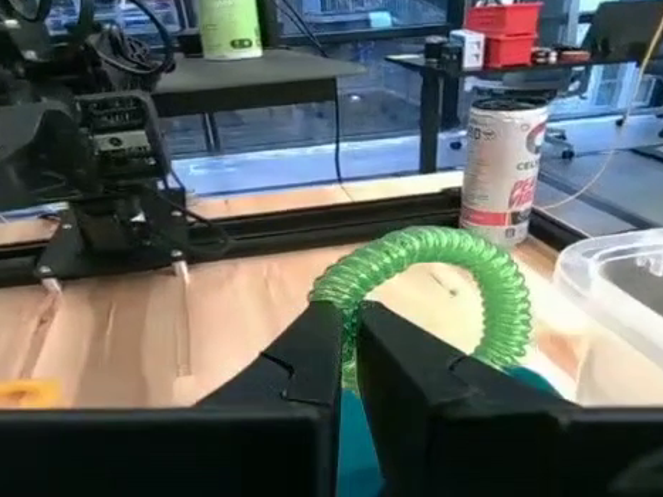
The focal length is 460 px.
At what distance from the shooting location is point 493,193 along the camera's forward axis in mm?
420

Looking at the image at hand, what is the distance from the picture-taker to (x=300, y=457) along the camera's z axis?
0.04 metres

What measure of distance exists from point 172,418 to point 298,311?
33.7 cm

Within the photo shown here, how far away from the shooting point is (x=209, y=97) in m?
0.67

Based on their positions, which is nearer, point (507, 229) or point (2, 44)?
point (2, 44)

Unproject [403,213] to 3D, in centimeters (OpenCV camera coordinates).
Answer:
(7.4, -3.6, 48.9)

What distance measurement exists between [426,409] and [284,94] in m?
0.70

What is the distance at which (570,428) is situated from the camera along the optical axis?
0.04 meters

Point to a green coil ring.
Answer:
(436,276)

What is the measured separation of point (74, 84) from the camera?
268 mm

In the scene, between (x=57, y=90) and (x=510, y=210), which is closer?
(x=57, y=90)

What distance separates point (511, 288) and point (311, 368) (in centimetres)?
9.0

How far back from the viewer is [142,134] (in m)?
0.26

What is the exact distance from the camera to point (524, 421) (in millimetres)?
44

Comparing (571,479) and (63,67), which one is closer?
(571,479)

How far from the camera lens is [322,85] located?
2.369 ft

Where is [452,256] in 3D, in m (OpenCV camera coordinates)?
(0.034, 0.002, 0.133)

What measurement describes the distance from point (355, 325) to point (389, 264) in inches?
0.93
